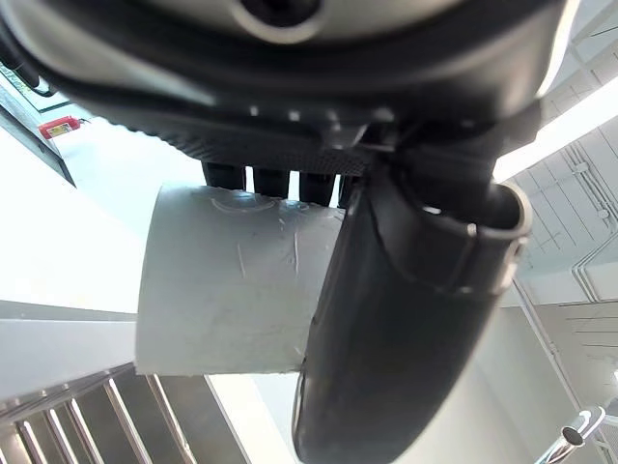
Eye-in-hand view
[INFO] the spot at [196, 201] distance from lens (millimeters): 86
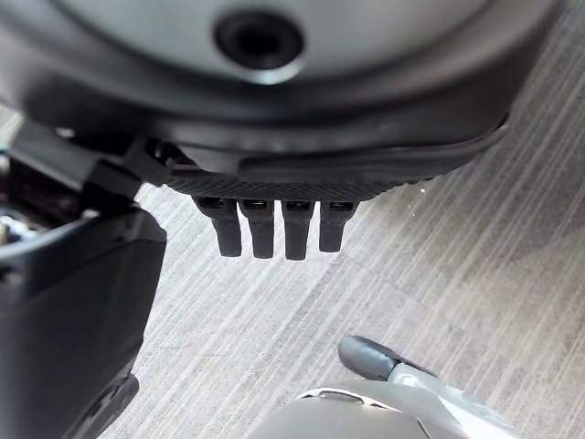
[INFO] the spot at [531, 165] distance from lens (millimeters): 633
